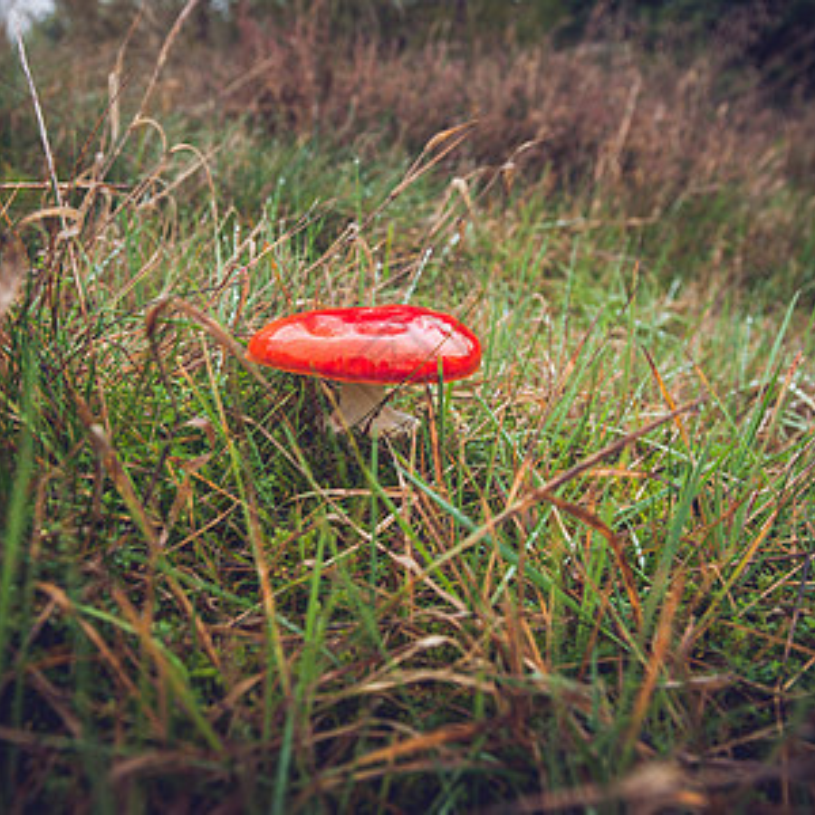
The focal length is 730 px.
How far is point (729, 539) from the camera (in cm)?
37.4
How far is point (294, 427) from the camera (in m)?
0.43
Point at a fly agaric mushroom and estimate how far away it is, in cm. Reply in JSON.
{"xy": [370, 357], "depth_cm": 34.4}
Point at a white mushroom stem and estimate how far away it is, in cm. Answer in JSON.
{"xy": [368, 411], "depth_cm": 41.5}
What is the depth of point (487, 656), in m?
0.30
